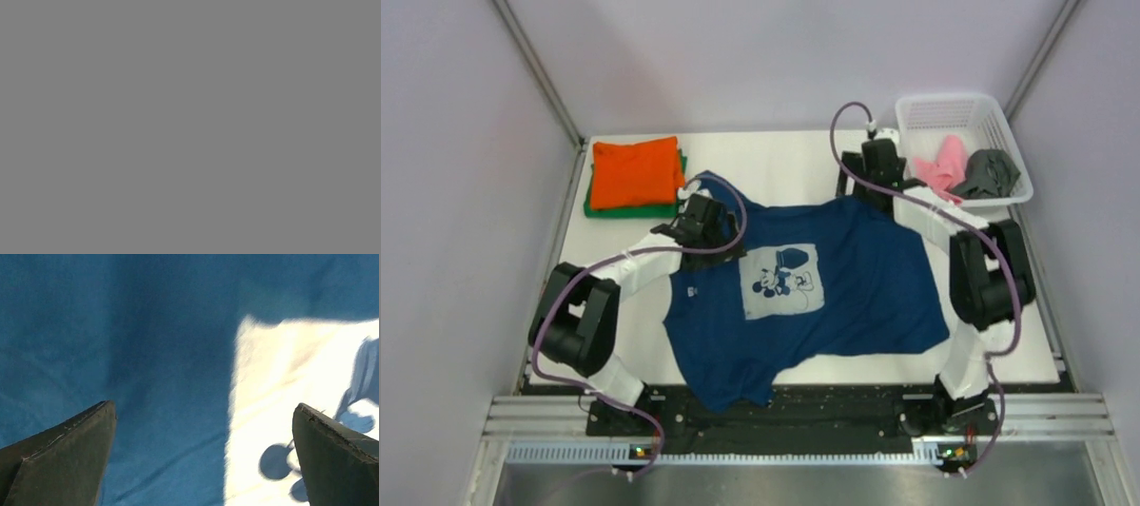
the cloth at pixel (108, 308) distance from fingertips ... 7.1 centimeters
